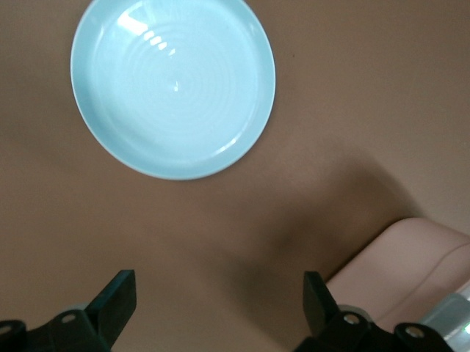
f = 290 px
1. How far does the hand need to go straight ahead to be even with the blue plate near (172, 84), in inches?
4.9 in
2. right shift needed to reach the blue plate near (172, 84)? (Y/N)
N
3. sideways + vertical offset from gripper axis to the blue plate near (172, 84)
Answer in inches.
2.1 in to the left; 5.7 in up
